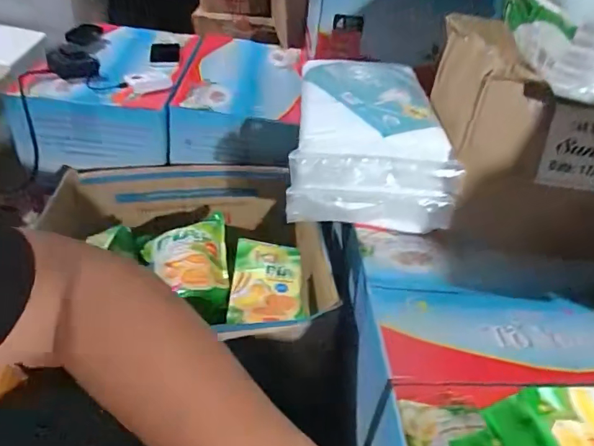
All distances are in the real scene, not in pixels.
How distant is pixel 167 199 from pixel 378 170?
0.460m

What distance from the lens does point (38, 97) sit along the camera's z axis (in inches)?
33.02

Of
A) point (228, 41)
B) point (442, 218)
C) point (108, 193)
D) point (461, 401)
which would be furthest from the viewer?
point (228, 41)

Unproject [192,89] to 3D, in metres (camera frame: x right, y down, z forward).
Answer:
(-0.215, -0.276, 0.949)

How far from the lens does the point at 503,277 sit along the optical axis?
0.646 m

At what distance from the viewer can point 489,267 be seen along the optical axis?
0.649m

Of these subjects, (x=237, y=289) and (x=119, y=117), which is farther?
(x=119, y=117)

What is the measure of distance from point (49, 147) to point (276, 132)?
1.450 feet

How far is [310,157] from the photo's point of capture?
609mm

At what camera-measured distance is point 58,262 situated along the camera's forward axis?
31.6 cm

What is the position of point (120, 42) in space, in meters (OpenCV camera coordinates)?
(-0.423, -0.435, 1.108)

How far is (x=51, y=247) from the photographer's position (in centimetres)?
32.4

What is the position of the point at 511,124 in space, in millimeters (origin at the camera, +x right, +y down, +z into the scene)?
(274, -126, 569)

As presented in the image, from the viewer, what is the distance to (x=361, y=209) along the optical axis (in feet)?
2.126

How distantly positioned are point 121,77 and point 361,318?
659mm

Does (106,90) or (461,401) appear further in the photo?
(106,90)

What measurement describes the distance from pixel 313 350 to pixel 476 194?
0.323 m

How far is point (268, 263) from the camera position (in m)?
0.762

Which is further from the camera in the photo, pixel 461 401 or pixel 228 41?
pixel 228 41

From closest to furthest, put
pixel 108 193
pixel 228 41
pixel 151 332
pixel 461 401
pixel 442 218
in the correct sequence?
pixel 151 332, pixel 461 401, pixel 442 218, pixel 108 193, pixel 228 41

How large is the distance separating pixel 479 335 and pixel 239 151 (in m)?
0.573

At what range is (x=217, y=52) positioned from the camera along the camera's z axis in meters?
1.247

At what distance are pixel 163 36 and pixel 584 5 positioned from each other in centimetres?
95.3
